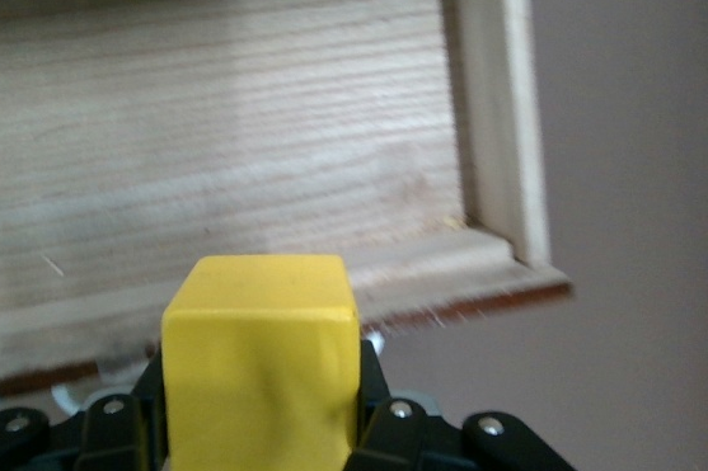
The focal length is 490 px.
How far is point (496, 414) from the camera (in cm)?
11.0
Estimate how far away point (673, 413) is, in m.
0.415
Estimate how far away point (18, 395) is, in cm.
20.0
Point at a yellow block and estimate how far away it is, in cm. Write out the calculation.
Pixel: (263, 328)
Edge pixels: (164, 372), (359, 368)
Size in the image = √((359 − 164)² + (372 − 368)²) = 195 px
True size ≈ 4.8 cm
Distance = focal length × true size ÷ size in the image = 490 × 4.8 ÷ 195 = 12.1 cm
